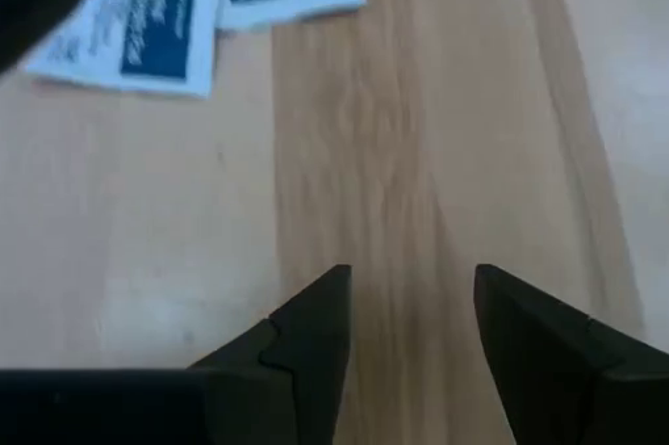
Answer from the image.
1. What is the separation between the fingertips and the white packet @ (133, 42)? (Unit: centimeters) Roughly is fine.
11 cm.
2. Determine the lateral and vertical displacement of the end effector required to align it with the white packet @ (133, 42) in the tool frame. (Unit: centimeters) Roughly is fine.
8 cm to the left, 6 cm up.
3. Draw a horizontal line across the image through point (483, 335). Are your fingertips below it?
No.
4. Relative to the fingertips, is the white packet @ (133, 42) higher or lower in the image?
Higher.
